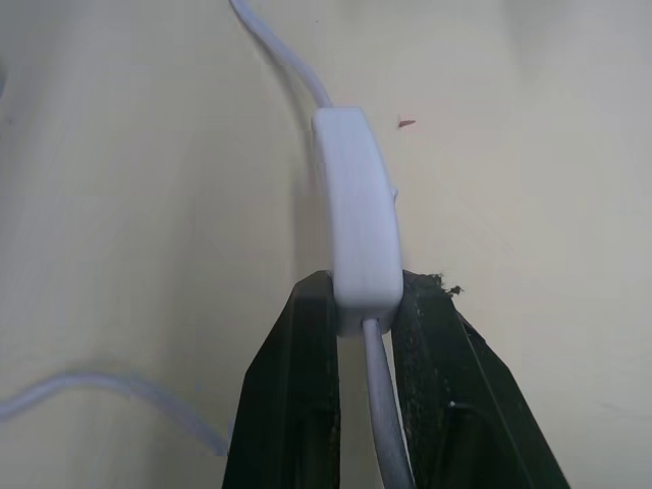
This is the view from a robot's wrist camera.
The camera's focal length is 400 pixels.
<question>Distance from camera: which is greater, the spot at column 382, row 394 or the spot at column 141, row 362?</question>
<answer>The spot at column 141, row 362.</answer>
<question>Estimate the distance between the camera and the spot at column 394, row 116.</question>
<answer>0.155 m.</answer>
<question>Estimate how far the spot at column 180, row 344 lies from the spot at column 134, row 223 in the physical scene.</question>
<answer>0.048 m.</answer>
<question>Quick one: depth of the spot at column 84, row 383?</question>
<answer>0.121 m.</answer>
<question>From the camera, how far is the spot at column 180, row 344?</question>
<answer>0.125 m.</answer>
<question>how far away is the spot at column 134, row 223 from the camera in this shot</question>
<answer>0.141 m.</answer>
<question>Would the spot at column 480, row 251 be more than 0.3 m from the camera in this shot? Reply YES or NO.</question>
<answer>NO.</answer>
